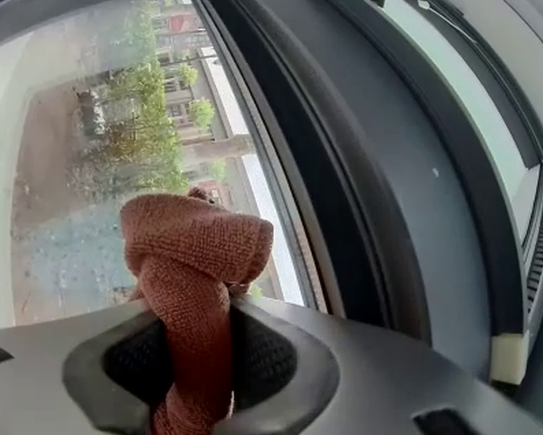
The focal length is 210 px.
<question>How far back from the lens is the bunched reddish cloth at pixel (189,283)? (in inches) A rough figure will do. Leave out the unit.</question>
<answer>3</answer>
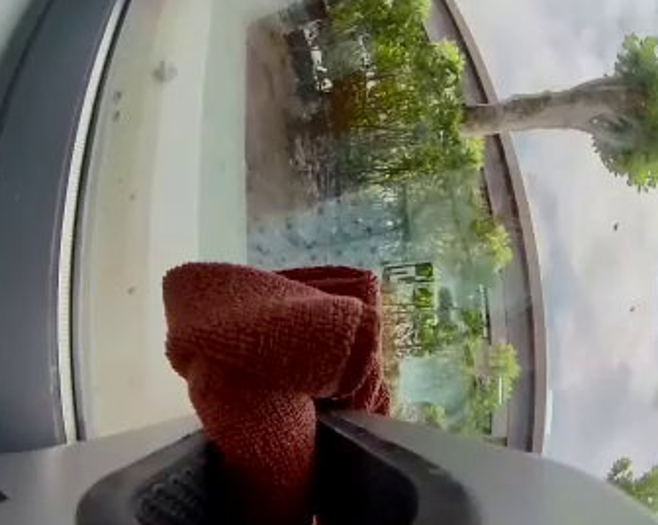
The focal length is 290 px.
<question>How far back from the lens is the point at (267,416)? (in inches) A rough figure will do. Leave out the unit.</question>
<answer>3</answer>
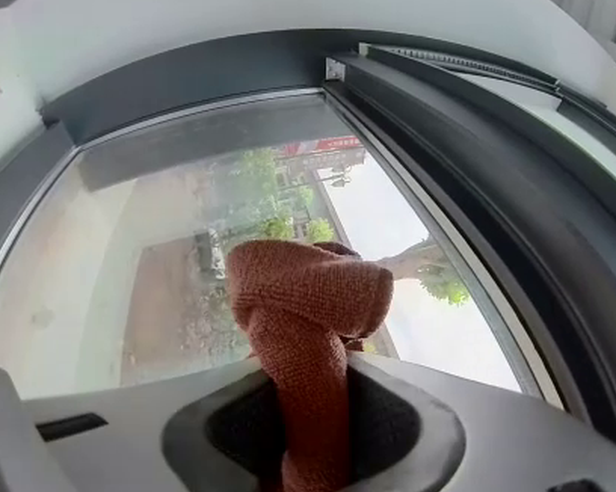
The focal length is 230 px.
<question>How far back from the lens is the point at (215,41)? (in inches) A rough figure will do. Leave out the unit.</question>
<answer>12</answer>
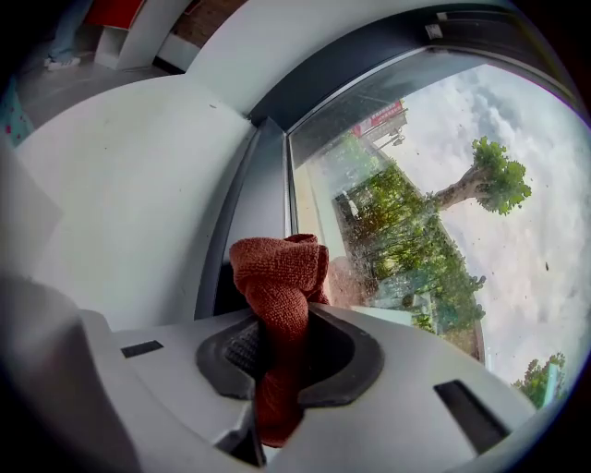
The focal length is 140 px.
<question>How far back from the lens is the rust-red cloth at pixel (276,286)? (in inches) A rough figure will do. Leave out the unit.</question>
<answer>3</answer>
